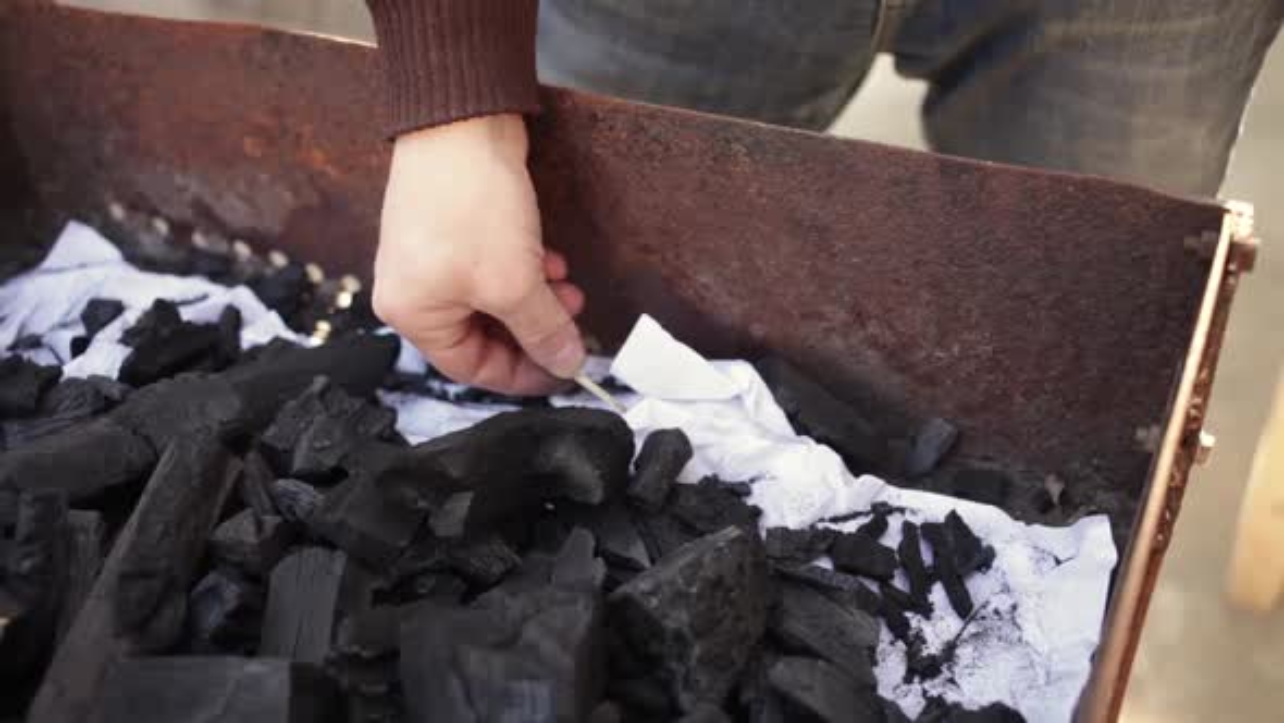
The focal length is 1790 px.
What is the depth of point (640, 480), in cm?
84.3
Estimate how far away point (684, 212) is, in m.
0.910
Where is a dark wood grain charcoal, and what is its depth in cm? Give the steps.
Location: (512, 471)
Endpoints: (386, 493), (632, 443)
Size in the image = sqrt((632 - 386)**2 + (493 - 443)**2) = 251 px
Actual size ~ 11.5 cm
Distance from the camera = focal length * actual size / size in the image = 1790 * 11.5 / 251 = 82.0 cm
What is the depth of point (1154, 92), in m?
0.973
